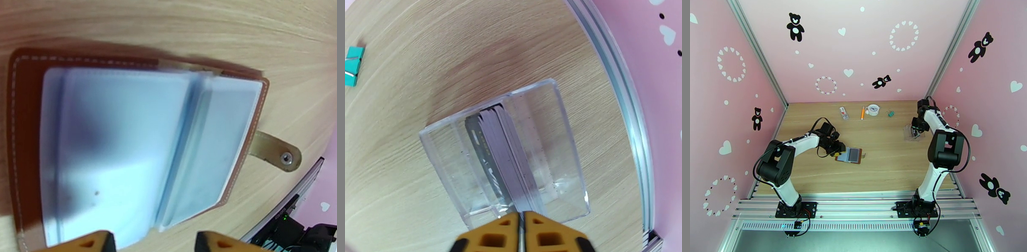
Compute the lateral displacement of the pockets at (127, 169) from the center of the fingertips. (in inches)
left 0.5 in
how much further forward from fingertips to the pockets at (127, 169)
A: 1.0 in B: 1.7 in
A
